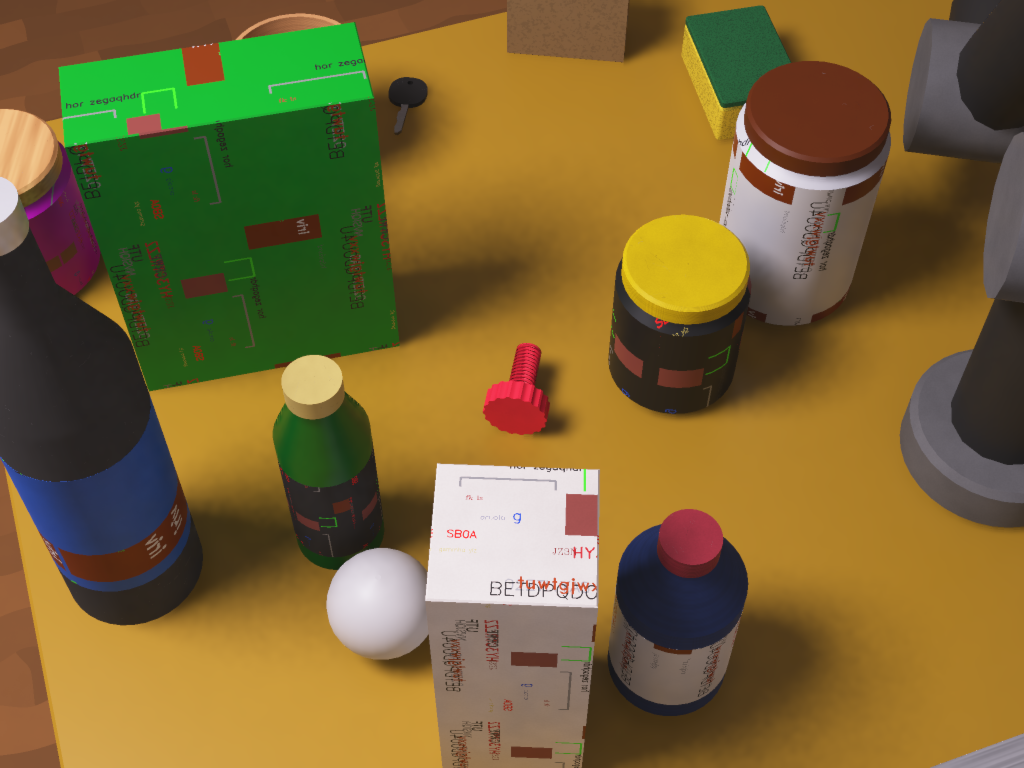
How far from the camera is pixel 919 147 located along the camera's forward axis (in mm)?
917

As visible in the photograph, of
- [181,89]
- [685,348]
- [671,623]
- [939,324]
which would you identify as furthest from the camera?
[939,324]

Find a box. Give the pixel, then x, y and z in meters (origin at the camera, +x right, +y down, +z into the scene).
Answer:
(513,613), at (0.001, 0.096, 0.620)

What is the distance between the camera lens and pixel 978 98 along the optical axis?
868 millimetres

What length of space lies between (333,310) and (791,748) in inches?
14.23

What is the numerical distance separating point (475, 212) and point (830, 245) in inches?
9.71

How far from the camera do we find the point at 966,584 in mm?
831

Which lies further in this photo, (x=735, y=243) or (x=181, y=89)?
(x=735, y=243)

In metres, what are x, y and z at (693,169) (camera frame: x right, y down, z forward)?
(0.124, -0.147, 1.016)

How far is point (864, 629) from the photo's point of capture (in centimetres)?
81.5

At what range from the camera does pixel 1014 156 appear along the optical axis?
72.2 centimetres

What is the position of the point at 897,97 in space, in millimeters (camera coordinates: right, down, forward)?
(275, -204, 1057)

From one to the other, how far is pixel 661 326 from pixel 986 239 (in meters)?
0.179

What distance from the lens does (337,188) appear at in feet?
2.633

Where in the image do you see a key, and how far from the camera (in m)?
(406, 97), 1.052 m

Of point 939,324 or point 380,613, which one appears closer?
point 380,613

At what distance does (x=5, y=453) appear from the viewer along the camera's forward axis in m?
0.687

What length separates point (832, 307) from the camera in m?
0.930
